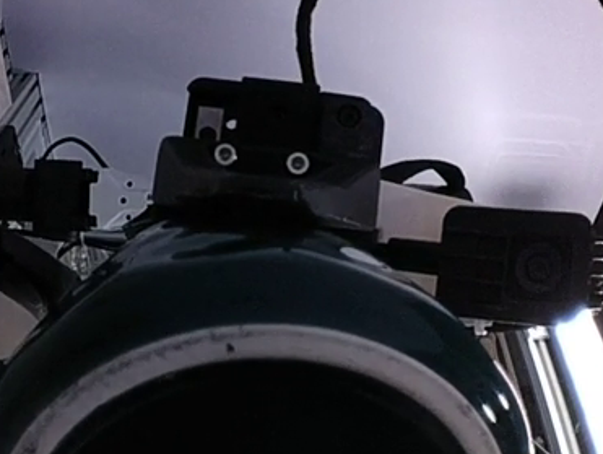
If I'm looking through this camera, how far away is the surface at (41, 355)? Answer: Roughly 6.2 cm.
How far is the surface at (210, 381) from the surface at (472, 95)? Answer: Roughly 78.4 cm.
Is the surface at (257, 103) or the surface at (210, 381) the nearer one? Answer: The surface at (210, 381).
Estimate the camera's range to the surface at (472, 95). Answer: Roughly 77.7 cm.
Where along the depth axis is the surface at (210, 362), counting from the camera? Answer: Roughly 6.2 cm.
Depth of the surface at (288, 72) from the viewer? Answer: Roughly 74.3 cm.
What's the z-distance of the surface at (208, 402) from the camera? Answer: Roughly 6.3 cm.
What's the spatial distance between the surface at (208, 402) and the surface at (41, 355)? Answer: Roughly 2.0 cm.
